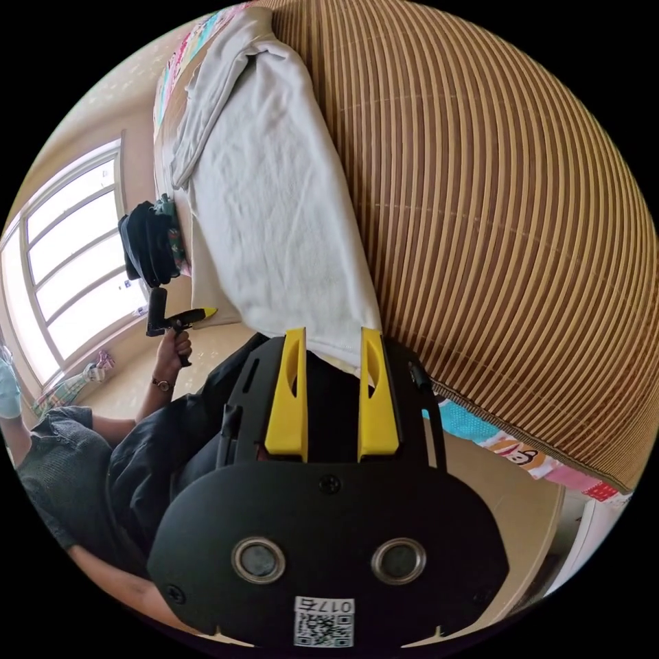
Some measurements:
I'd like to know which is nearer the camera: the surface at (318, 483) or the white long sleeve located at (274, 206).
=> surface at (318, 483)
Okay, how far behind the surface at (264, 197) does the surface at (259, 291) sit, in mm?
=> 106
The surface at (330, 325) closer than 150 mm to the lens?
=> Nope.
How far is the surface at (322, 307) from me, looking through this camera, in mm?
=> 208
Give me the range from the camera to the surface at (252, 276). (Unit: mm)
=> 278
How far into the scene is the surface at (271, 215), counting from the camera, in mm?
=> 187
Give the 3D distance separating the surface at (259, 291) and the white long sleeve located at (274, 206). (Unit: mm)
=> 139
